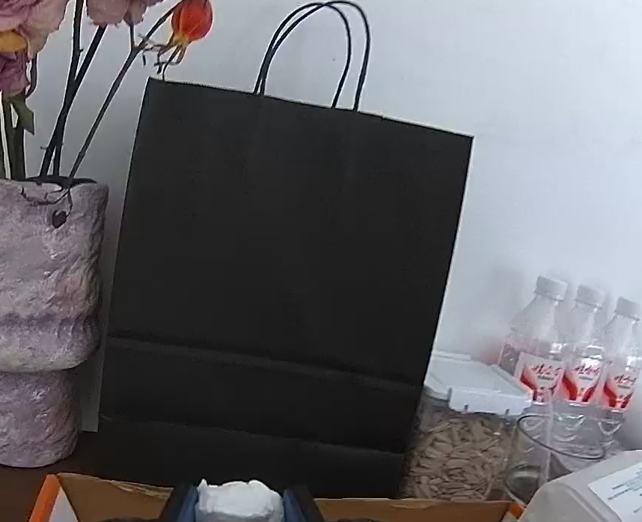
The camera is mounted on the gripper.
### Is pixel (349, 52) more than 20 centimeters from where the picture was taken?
yes

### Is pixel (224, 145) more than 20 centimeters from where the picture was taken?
yes

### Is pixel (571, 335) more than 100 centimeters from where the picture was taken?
no

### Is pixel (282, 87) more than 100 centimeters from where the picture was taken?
no

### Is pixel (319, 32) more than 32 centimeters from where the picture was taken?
yes

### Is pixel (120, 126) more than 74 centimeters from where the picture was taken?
no

